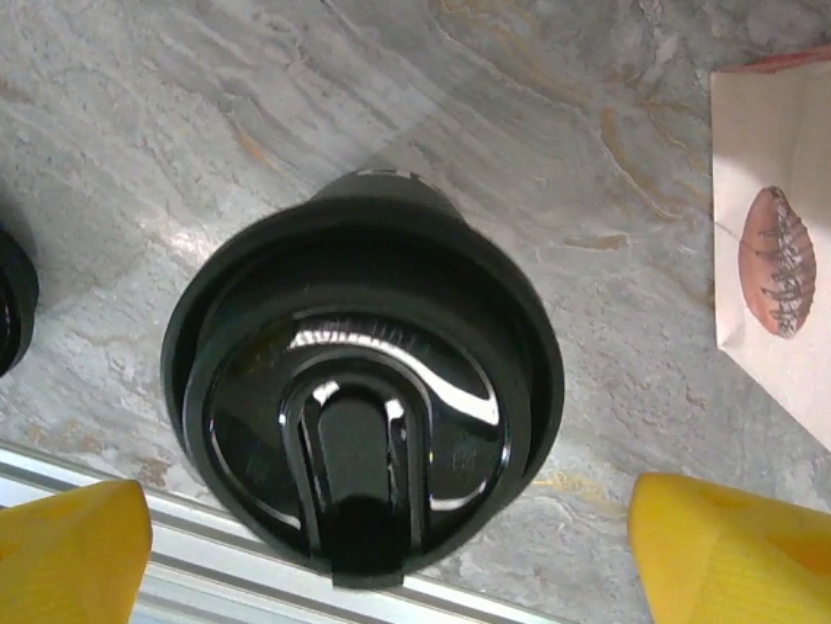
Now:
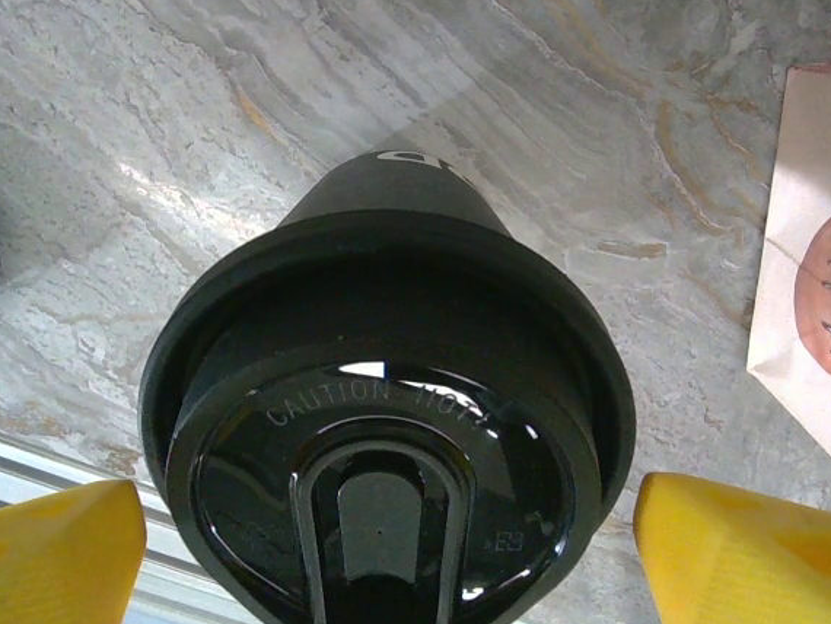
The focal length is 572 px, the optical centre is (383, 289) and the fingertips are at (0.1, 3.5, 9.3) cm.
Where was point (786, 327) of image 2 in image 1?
[738, 299]
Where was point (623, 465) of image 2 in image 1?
[557, 399]
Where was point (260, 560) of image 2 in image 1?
[264, 492]
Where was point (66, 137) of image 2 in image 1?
[95, 180]
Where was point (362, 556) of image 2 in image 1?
[341, 470]
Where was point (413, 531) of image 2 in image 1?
[382, 452]
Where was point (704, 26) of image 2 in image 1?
[631, 42]
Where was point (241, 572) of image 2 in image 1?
[250, 504]
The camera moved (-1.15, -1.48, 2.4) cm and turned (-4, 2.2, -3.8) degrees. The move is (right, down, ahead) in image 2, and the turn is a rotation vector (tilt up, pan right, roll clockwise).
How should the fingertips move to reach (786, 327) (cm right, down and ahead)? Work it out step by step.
Same point in image 1: (738, 299)
Lens distortion: small
With the camera's turn undone = (738, 299) rotated by (4, -2.2, 3.8) degrees = (708, 282)
Parallax in x = 708 − 786 = -78 px
Pixels from centre = 708 − 383 = 325 px
Depth = (focal length × move right − pixels from centre × move ahead) / parallax = (572 × (-1.15) − 325 × 2.4) / (-78) = (-657.8 − 780) / (-78) = -1437.8 / (-78) = 18.4 cm
Right of the camera ≈ 13.1 cm
Down from the camera ≈ 1.2 cm
Offset = (right, down, depth) − fingertips = (13.1, 1.2, 18.4) − (0.1, 3.5, 9.3) = (13.0, -2.3, 9.1) cm
Between the fingers? no
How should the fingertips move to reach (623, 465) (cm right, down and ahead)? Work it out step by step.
Same point in image 1: (557, 399)
Lens distortion: small
With the camera's turn undone = (557, 399) rotated by (4, -2.2, 3.8) degrees = (525, 367)
Parallax in x = 525 − 623 = -98 px
Pixels from centre = 525 − 383 = 142 px
Depth = (focal length × move right − pixels from centre × move ahead) / parallax = (572 × (-1.15) − 142 × 2.4) / (-98) = (-657.8 − 340.8) / (-98) = -998.6 / (-98) = 10.2 cm
Right of the camera = (x − centre x) × depth / focal length = (623 − 383) × 10.2 / 572 = 4.3 cm
Down from the camera = (y − centre y) × depth / focal length = (465 − 289) × 10.2 / 572 = 3.1 cm
Offset = (right, down, depth) − fingertips = (4.3, 3.1, 10.2) − (0.1, 3.5, 9.3) = (4.2, -0.4, 0.9) cm
Between the fingers? maybe
